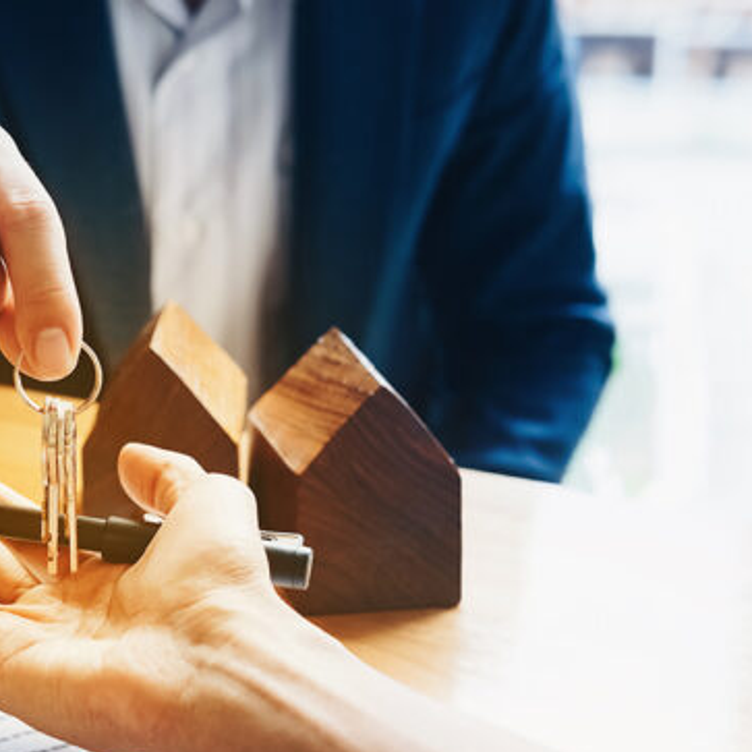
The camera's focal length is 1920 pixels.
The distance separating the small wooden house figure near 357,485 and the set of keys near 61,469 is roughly 9.7 cm.
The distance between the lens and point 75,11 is 92.7 cm.
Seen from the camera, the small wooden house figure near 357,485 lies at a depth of 62.7 cm.
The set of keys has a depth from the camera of 61.4 cm.
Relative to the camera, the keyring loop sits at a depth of 64.6 cm.
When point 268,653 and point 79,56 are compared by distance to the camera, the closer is point 268,653.
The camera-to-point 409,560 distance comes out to 63.2 cm.
